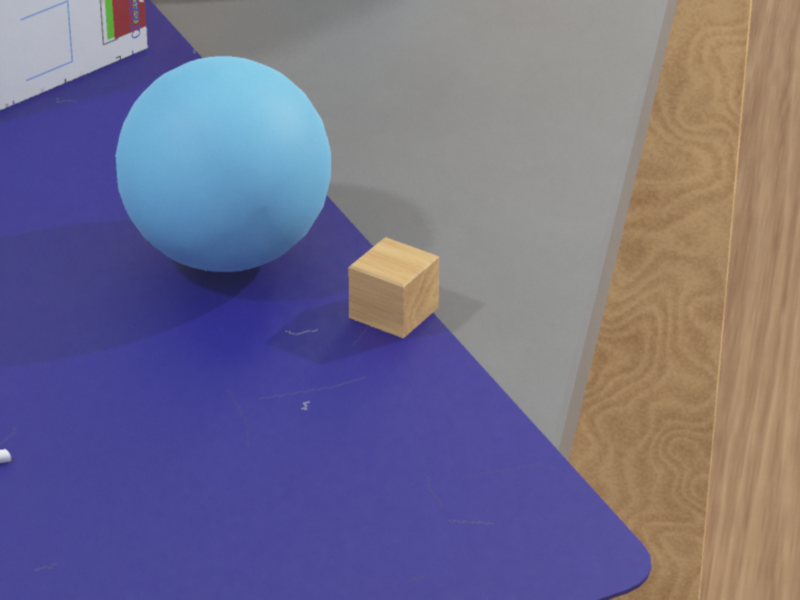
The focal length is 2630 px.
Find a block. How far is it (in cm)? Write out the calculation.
Position in the image: (393, 287)
Edge pixels: (379, 328), (408, 246)
Apparent span = √((408 - 379)² + (328 - 246)²) = 87 px
True span ≈ 2.7 cm
Depth = focal length × true span / apparent span = 2630 × 2.7 / 87 = 81.6 cm
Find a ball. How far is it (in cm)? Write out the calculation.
Position in the image: (223, 164)
Edge pixels: (223, 56), (223, 271)
Apparent span = 271 - 56 = 215 px
True span ≈ 6.6 cm
Depth = focal length × true span / apparent span = 2630 × 6.6 / 215 = 80.7 cm
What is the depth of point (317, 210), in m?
0.811
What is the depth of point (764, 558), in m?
1.799
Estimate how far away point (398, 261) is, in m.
0.798
